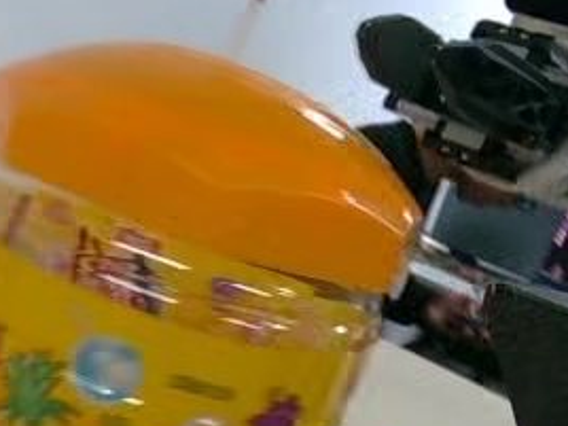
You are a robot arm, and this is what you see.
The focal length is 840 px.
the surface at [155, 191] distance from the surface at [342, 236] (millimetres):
45
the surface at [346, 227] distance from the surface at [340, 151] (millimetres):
21
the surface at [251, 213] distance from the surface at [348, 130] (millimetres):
49
